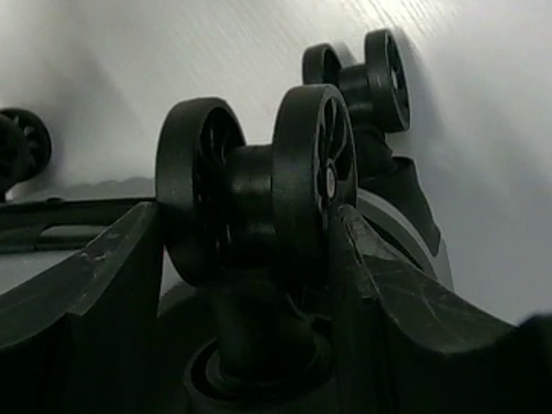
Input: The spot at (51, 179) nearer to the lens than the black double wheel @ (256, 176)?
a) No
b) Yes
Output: a)
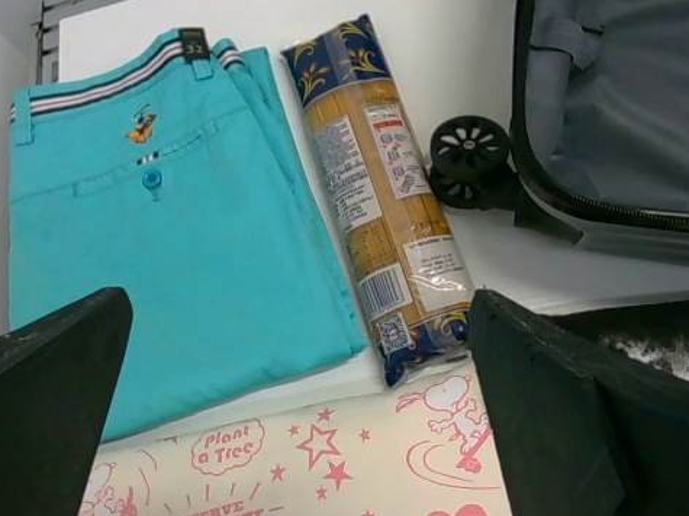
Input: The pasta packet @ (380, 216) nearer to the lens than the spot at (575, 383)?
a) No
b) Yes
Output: a)
